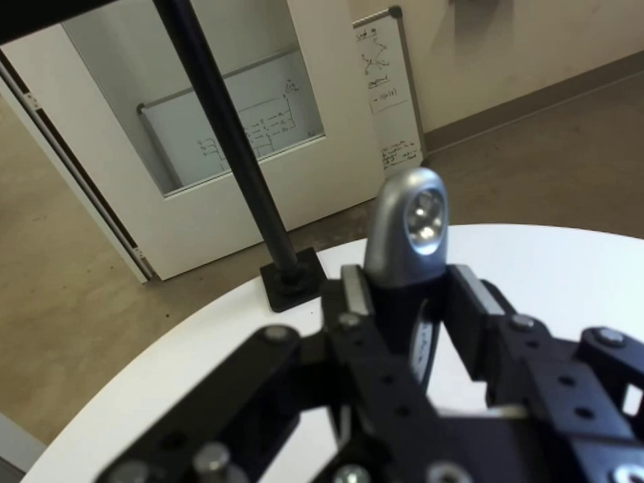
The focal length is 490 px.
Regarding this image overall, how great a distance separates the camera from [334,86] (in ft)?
5.359

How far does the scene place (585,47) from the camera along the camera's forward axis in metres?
1.981

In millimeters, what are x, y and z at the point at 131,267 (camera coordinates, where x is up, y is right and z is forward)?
(-102, -753, 1929)

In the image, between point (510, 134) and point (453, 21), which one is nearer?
point (453, 21)

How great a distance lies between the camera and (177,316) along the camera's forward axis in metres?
1.780

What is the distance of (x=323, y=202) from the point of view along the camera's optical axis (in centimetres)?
191.7

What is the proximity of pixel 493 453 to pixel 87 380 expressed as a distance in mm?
1846

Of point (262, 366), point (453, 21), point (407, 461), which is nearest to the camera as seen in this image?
point (407, 461)

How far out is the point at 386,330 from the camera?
0.154 m

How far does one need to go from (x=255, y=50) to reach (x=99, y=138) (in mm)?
582

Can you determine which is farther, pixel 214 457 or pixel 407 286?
pixel 407 286

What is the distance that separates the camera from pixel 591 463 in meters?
0.076

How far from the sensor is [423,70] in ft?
6.115

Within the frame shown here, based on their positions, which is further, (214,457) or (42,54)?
(42,54)

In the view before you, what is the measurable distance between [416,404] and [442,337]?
1.471 feet

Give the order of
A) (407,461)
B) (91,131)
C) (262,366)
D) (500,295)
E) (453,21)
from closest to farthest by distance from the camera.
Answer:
1. (407,461)
2. (262,366)
3. (500,295)
4. (91,131)
5. (453,21)

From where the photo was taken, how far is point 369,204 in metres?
1.961

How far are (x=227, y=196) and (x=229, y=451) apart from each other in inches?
69.08

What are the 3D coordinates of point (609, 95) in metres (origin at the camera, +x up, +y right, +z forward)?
(0.601, 1.183, 2.055)

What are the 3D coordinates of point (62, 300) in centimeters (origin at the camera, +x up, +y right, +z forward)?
(-24.8, -108.6, 203.9)

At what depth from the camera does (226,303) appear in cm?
64.1

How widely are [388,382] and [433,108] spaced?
2004mm

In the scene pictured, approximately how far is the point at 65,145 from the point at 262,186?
1.294m
